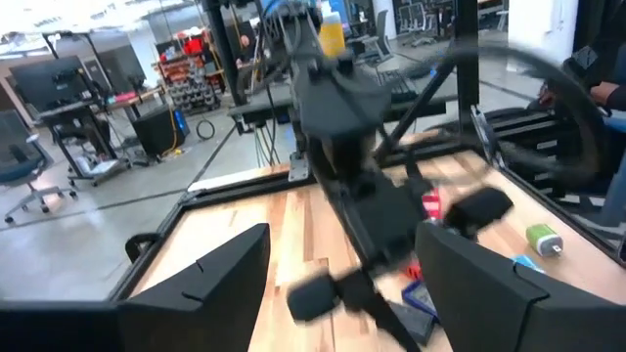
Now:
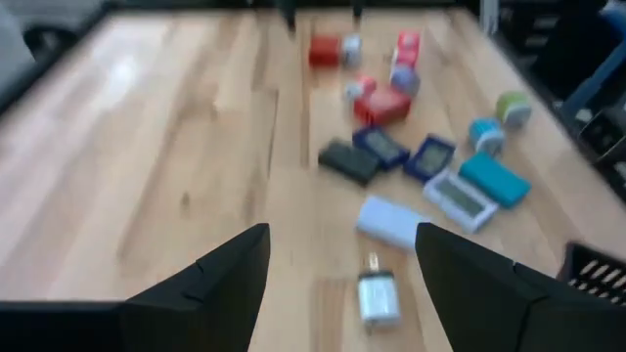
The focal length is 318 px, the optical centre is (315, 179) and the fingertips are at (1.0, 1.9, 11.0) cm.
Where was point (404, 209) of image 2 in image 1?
out of view
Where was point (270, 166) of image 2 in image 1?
[334, 337]
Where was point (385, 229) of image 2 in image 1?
out of view
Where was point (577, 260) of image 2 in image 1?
out of view
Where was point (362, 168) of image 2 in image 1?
[419, 327]
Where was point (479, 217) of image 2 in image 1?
out of view
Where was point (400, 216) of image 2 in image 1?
out of view
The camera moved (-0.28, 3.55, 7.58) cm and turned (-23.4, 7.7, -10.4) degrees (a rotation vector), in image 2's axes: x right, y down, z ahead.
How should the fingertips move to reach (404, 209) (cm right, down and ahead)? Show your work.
Same point in image 1: out of view, so can't triangulate
Depth: about 30.0 cm
Right of the camera = (x - centre x) * depth / focal length = (404 - 315) * 30.0 / 318 = 8.4 cm
Down from the camera = (y - centre y) * depth / focal length = (209 - 179) * 30.0 / 318 = 2.8 cm
From the fingertips = (right, down, depth) - fingertips = (8.4, 2.8, 30.0) - (1.0, 1.9, 11.0) = (7.4, 0.9, 19.0) cm
Between the fingers? no
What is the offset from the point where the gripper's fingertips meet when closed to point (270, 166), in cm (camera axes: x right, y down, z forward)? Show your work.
Same point in image 1: (334, 337)
Lens distortion: small
Without the rotation = (334, 337) rotated by (23.4, -7.7, 10.4) degrees = (276, 194)
Shift in y = 194 - 166 = 28 px
Pixels from centre = 194 - 179 = 15 px
Depth = (focal length * move down - pixels from centre * move ahead) / shift = (318 * 3.55 - 15 * 7.58) / 28 = (1128.9 - 113.7) / 28 = 1015.2 / 28 = 36.3 cm
Right of the camera = (x - centre x) * depth / focal length = (270 - 315) * 36.3 / 318 = -5.1 cm
Down from the camera = (y - centre y) * depth / focal length = (166 - 179) * 36.3 / 318 = -1.5 cm
From the fingertips = (right, down, depth) - fingertips = (-5.1, -1.5, 36.3) - (1.0, 1.9, 11.0) = (-6.1, -3.4, 25.3) cm
Between the fingers? no
